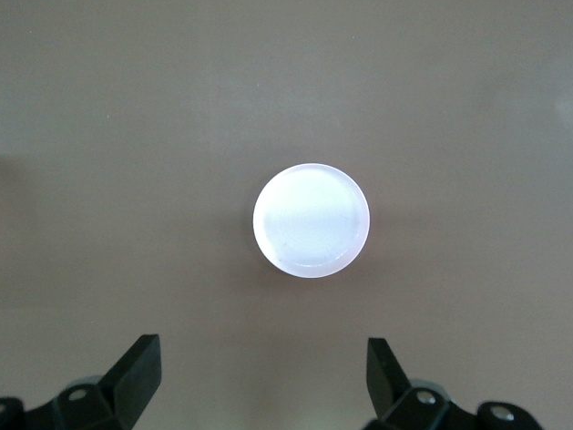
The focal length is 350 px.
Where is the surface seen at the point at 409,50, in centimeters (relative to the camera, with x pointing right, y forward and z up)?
(18.8, 53.4, 25.1)

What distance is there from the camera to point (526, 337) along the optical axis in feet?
1.98

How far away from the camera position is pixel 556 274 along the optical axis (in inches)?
23.09

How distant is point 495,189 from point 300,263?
0.34 meters

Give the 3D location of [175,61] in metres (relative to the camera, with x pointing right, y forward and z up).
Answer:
(-0.170, 0.539, 0.235)

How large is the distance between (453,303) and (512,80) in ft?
1.22

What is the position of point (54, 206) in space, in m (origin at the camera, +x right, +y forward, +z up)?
(-0.380, 0.575, 0.014)

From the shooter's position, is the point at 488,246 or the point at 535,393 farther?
the point at 535,393

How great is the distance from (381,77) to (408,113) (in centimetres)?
6.9

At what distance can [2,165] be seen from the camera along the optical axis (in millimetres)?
565

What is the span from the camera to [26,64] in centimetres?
54.1

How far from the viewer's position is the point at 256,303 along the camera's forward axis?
599 millimetres

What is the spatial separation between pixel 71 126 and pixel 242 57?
29.0 cm

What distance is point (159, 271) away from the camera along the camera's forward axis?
1.938 feet

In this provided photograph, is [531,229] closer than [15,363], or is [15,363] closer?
[531,229]

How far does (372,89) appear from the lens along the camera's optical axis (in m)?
0.54

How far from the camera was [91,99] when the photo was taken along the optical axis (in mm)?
549

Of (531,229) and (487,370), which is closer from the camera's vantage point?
(531,229)

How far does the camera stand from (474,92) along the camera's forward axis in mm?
542

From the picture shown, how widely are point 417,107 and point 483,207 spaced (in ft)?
0.64

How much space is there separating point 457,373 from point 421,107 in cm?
46.5
